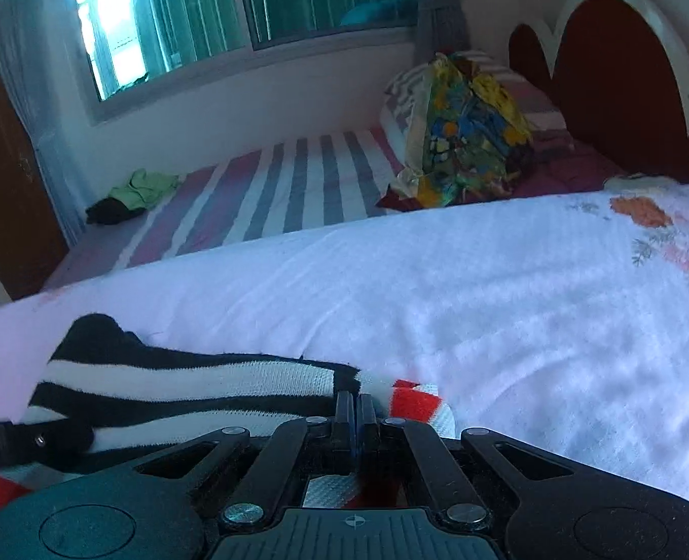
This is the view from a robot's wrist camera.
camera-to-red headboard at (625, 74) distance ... 29.9 inches
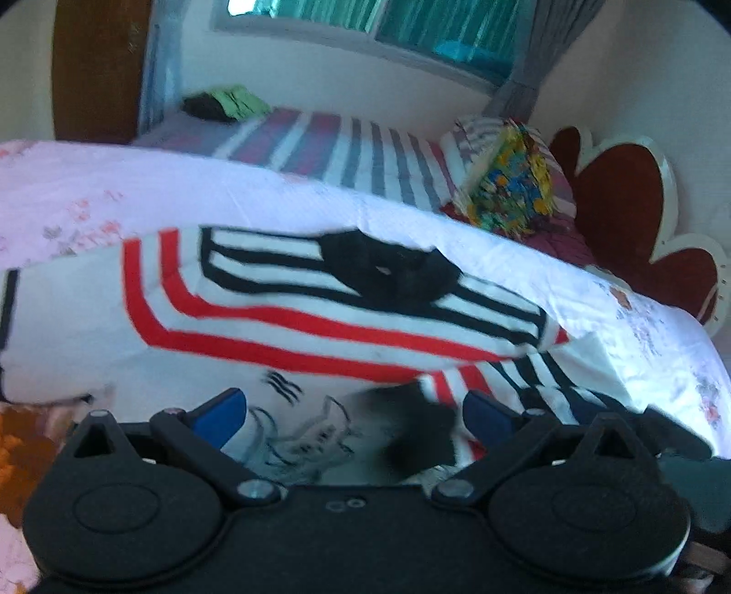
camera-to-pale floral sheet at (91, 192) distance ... 13.0 inches
